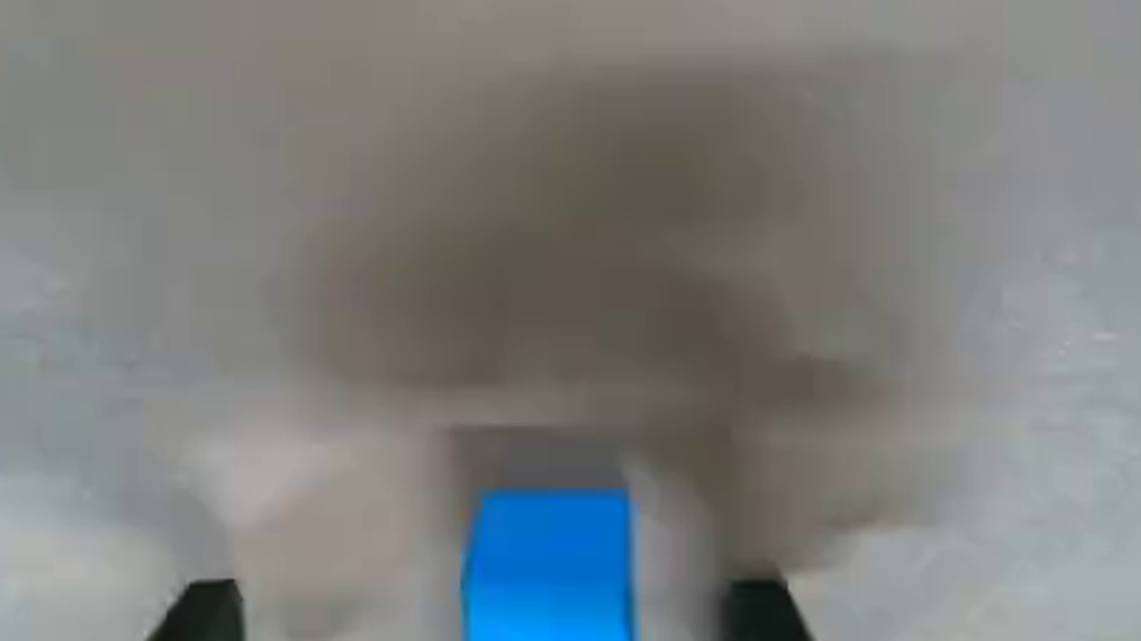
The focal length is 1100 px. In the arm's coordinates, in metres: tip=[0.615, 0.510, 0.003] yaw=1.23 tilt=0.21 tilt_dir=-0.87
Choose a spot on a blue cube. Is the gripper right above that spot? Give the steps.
Blue cube: pixel (554, 631)
Spot straight below the gripper: (494, 605)
Offset right in the image ~ 0.012 m
Offset up in the image ~ 0.019 m (measured in the arm's xy plane; from this camera angle, the point appears below the landing spot)
Image right, in the arm's axes = (cos(yaw), sin(yaw)) = (cos(1.23), sin(1.23)) = (0.334, 0.942)
Image up, in the arm's axes = (-sin(yaw), cos(yaw)) = (-0.942, 0.334)
Move = offset right * image right + offset up * image up = 0.012 * (0.334, 0.942) + 0.019 * (-0.942, 0.334) = (-0.014, 0.018) m
Goal = tip + move = (0.615, 0.510) + (-0.014, 0.018) = (0.601, 0.528) m
Length of the move = sqrt((-0.014)**2 + 0.018**2) = 0.023 m
Lined up (within 0.02 m)? 0.023 >= 0.02, so no
